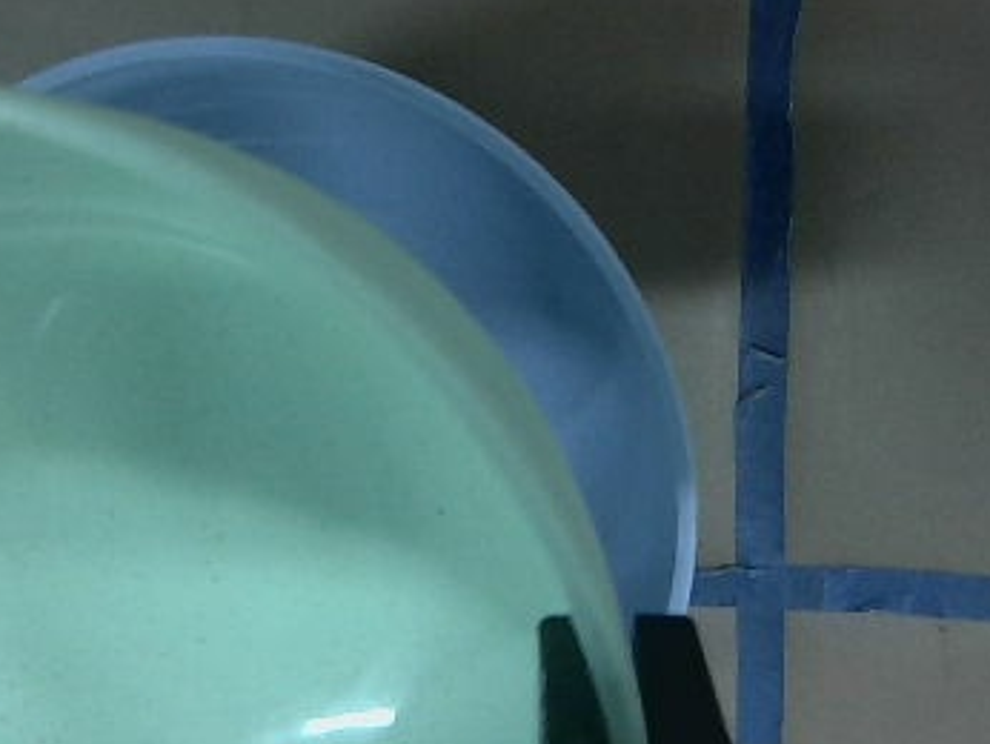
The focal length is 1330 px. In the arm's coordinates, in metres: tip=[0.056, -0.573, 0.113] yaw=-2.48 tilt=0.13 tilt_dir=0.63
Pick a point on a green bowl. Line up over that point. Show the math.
Green bowl: pixel (15, 507)
Where the gripper would land: (637, 510)
Gap right in the image ~ -0.087 m
Gap up in the image ~ 0.014 m
Image right, in the arm's axes = (cos(yaw), sin(yaw)) = (cos(-2.48), sin(-2.48)) = (-0.789, -0.614)
Image up, in the arm's axes = (-sin(yaw), cos(yaw)) = (0.614, -0.789)
Move = gap right * image right + gap up * image up = -0.087 * (-0.789, -0.614) + 0.014 * (0.614, -0.789) = (0.077, 0.042) m
Target = tip + move = (0.056, -0.573) + (0.077, 0.042) = (0.133, -0.531) m
Length of the move = sqrt(0.077**2 + 0.042**2) = 0.088 m
Already lined up (within 0.02 m)? 0.088 >= 0.02, so no
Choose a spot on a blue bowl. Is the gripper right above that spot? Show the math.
Blue bowl: pixel (507, 307)
Where the gripper would land: (637, 510)
Gap right in the image ~ -0.026 m
Gap up in the image ~ 0.030 m
Image right, in the arm's axes = (cos(yaw), sin(yaw)) = (cos(-2.48), sin(-2.48)) = (-0.789, -0.614)
Image up, in the arm's axes = (-sin(yaw), cos(yaw)) = (0.614, -0.789)
Move = gap right * image right + gap up * image up = -0.026 * (-0.789, -0.614) + 0.030 * (0.614, -0.789) = (0.039, -0.008) m
Target = tip + move = (0.056, -0.573) + (0.039, -0.008) = (0.095, -0.581) m
Length of the move = sqrt(0.039**2 + (-0.008)**2) = 0.040 m
Lined up (within 0.02 m)? 0.040 >= 0.02, so no
